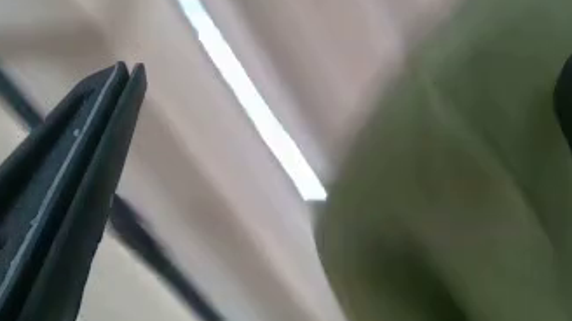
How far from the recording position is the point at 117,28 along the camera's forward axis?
62.4 centimetres

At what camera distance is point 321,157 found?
743mm

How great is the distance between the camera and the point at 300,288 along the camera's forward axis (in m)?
0.968

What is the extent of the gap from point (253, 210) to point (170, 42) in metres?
0.296

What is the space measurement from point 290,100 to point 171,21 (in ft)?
0.547

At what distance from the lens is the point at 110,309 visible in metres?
0.848

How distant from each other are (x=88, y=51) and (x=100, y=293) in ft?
1.213

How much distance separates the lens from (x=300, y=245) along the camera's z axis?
34.25 inches

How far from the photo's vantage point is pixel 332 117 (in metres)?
0.736

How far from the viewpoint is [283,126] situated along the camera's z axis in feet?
2.306

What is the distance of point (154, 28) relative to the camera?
610 mm

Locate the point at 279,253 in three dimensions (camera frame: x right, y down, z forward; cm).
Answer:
(-1.0, 14.1, 89.2)

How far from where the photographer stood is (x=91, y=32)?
0.629 m

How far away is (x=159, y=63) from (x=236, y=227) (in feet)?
0.973

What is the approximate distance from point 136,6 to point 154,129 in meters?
0.177

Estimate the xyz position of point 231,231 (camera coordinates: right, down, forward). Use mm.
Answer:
(-81, 101, 847)

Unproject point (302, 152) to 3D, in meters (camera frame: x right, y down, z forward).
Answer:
(0.021, -0.012, 0.733)
